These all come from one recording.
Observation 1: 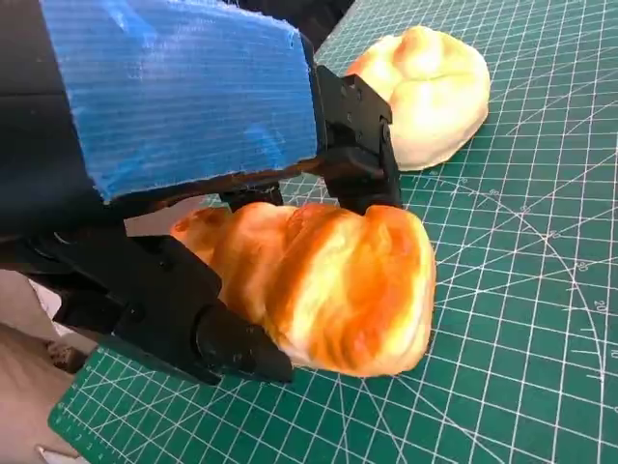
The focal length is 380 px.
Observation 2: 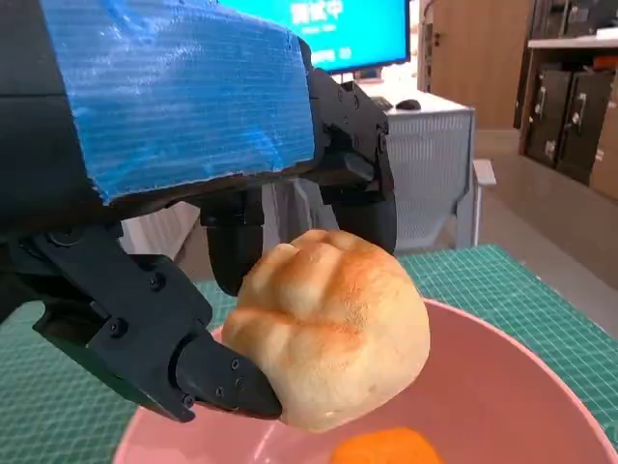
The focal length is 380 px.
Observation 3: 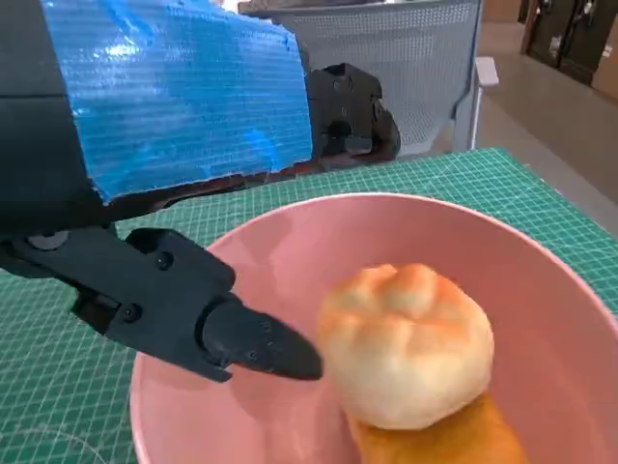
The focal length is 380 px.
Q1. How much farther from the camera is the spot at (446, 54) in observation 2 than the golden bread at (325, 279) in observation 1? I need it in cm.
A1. 333.8

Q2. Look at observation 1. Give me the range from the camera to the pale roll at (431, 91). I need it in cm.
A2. 16.4

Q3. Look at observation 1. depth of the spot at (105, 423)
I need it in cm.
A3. 16.6

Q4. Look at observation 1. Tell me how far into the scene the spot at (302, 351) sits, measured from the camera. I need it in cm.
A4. 10.8

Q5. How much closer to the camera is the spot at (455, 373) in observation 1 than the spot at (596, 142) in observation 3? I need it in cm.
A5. 172.4

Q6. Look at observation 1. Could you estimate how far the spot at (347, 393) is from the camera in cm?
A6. 13.4

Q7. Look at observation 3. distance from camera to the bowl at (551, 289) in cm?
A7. 16.6

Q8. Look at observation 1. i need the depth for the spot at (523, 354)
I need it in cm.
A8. 12.0

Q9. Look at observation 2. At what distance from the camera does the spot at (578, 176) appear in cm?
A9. 252.4

